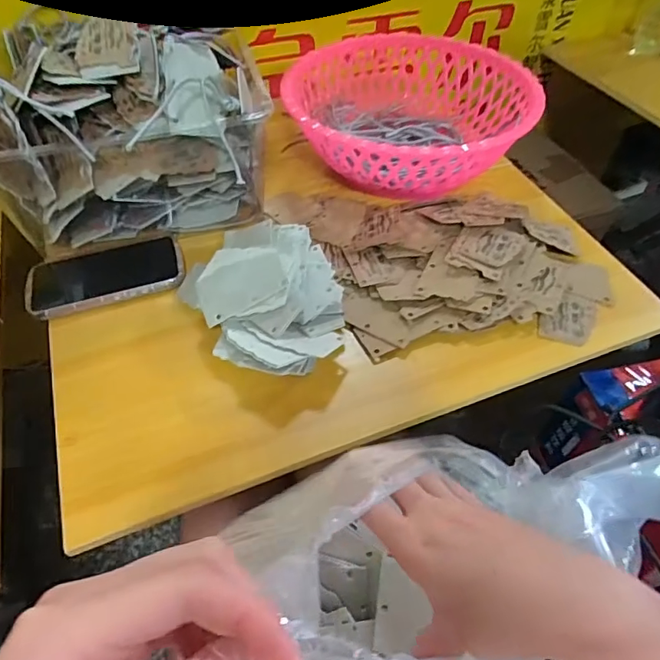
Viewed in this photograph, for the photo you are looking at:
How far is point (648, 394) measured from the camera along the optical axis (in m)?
0.52

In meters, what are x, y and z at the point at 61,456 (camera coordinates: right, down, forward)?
(-0.223, 0.105, 0.419)

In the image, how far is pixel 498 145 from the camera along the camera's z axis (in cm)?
55.2

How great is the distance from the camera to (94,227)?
0.57 m

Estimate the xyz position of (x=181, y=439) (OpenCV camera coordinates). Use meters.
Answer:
(-0.128, 0.094, 0.435)

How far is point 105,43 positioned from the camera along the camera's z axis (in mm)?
482

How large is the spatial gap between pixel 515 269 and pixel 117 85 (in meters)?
0.44

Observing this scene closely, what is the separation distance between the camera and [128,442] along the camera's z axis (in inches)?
16.89

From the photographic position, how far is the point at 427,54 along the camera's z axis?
72.7 cm

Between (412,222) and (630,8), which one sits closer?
(412,222)

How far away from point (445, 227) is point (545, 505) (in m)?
0.34

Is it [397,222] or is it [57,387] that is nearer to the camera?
[57,387]

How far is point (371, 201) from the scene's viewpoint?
63.0cm

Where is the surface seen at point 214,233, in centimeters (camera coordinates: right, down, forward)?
(-13.8, -11.5, 60.2)

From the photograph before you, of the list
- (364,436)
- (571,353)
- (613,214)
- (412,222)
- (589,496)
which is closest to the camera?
(589,496)

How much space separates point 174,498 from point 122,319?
19.5 cm

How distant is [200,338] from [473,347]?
26.7 centimetres

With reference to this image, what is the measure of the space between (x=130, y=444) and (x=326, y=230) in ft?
1.04

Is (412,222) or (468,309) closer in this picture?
(468,309)

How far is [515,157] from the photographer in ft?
3.35

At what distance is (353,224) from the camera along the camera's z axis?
23.47 inches

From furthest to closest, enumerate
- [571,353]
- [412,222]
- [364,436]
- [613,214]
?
[613,214] → [412,222] → [571,353] → [364,436]

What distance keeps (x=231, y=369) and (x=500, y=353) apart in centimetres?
25.9
